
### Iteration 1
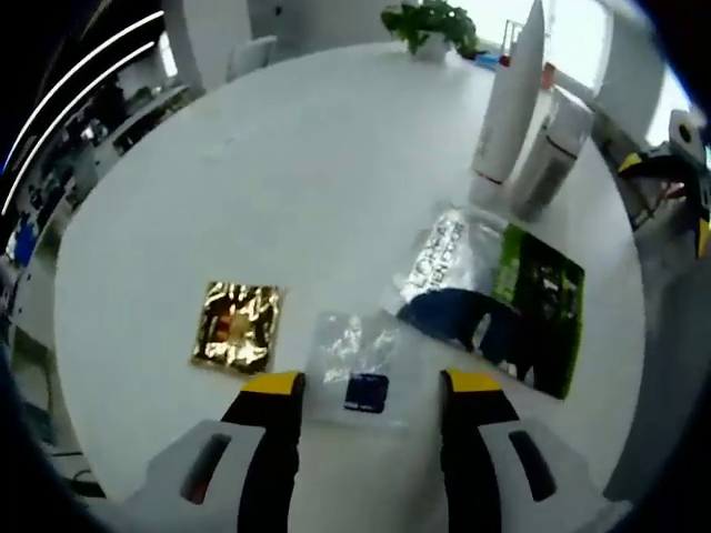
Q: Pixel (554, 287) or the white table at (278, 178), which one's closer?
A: pixel (554, 287)

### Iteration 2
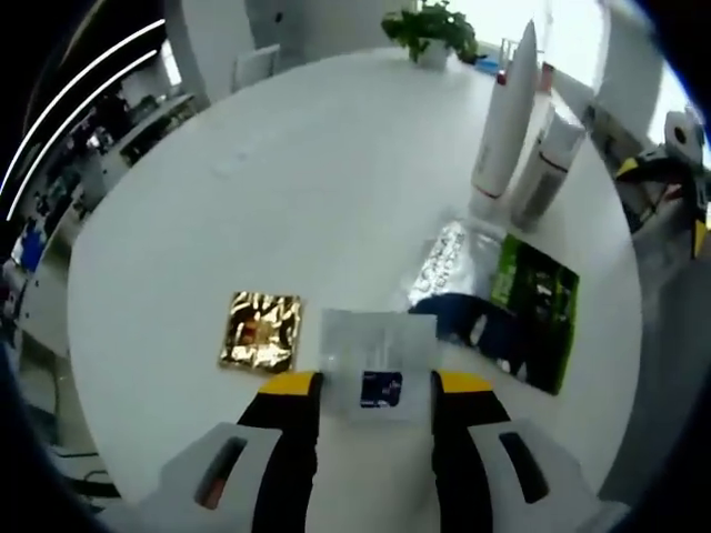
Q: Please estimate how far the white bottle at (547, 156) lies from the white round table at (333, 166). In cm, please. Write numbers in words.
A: twenty-two centimetres
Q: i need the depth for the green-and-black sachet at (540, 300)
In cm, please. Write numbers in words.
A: fifteen centimetres
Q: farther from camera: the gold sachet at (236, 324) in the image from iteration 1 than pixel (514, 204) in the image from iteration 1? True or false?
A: false
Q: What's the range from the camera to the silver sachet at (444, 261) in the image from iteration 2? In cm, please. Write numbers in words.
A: eighteen centimetres
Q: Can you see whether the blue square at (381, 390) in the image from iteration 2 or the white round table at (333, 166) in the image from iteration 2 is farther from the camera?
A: the white round table
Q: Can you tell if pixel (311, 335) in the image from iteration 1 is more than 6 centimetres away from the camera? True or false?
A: true
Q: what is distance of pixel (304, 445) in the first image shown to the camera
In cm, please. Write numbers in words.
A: ten centimetres
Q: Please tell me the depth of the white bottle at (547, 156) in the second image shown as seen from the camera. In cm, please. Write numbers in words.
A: twelve centimetres
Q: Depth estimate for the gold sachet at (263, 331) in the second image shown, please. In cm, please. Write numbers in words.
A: sixteen centimetres
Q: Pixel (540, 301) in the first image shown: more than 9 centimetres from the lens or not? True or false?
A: true
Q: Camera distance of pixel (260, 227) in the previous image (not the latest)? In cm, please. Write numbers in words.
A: eighteen centimetres
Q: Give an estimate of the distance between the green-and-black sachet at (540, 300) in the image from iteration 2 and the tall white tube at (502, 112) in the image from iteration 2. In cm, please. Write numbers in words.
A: fifteen centimetres
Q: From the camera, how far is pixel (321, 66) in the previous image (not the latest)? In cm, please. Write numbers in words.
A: fifty-two centimetres
